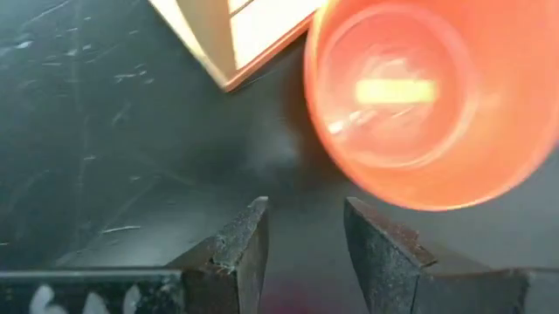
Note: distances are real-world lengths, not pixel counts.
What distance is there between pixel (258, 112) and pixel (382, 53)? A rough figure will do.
Roughly 3 inches in a straight line.
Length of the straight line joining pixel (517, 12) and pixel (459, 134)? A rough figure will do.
About 2 inches apart.
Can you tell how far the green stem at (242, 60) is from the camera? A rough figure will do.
The camera can't see the green stem from here.
